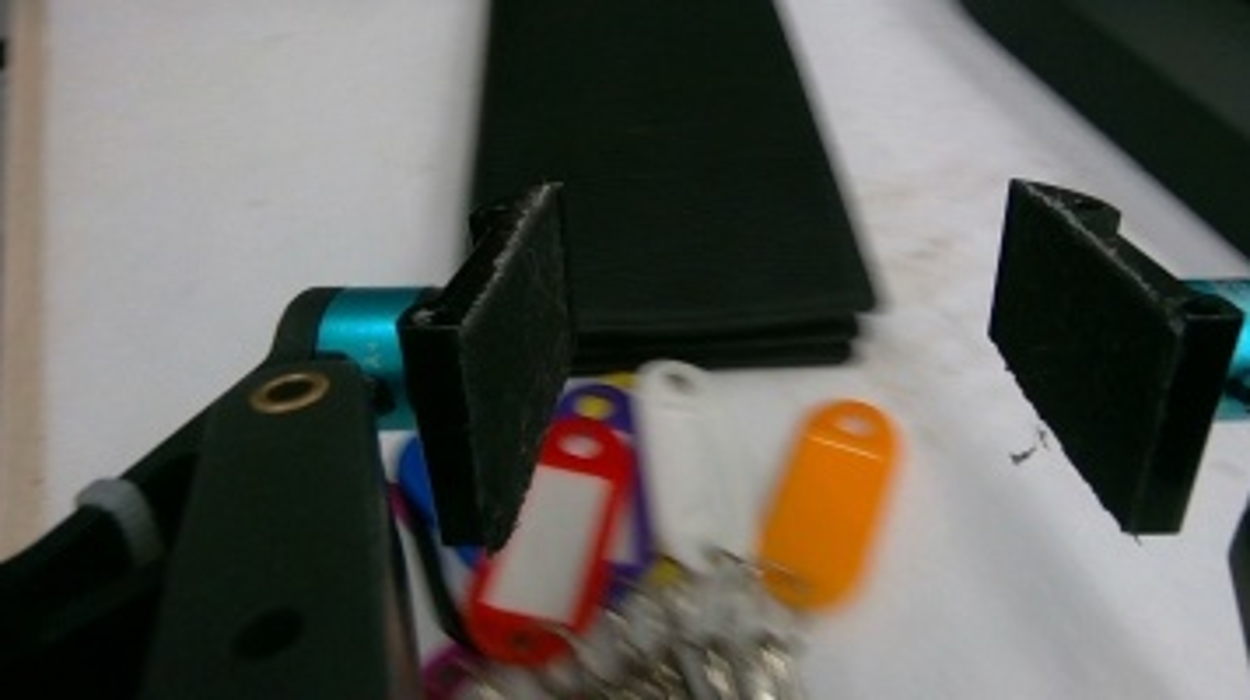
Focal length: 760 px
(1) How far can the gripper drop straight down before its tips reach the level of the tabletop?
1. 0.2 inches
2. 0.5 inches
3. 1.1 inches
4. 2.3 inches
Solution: 4
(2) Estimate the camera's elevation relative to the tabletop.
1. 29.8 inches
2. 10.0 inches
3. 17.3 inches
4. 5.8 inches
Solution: 4
